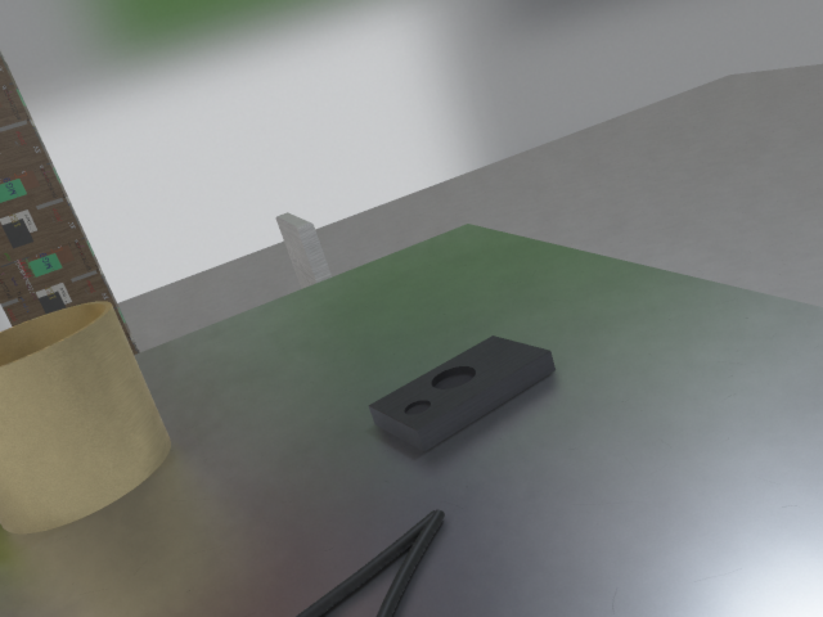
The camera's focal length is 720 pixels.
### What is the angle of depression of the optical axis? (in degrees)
18°

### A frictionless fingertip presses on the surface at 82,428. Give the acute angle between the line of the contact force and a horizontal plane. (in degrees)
1°

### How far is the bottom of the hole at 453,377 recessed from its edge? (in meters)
0.006 m

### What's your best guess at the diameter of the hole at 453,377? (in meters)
0.033 m

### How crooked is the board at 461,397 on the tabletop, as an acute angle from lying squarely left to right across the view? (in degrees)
33°

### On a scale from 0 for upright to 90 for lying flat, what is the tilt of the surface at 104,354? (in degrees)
1°

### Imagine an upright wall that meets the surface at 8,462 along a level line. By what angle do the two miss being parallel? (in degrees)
1°

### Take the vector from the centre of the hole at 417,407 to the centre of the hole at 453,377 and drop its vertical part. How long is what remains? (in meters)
0.041 m

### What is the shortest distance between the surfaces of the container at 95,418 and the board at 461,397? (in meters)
0.177 m

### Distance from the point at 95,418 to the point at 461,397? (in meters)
0.259 m

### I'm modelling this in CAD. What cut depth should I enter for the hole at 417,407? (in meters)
0.003 m

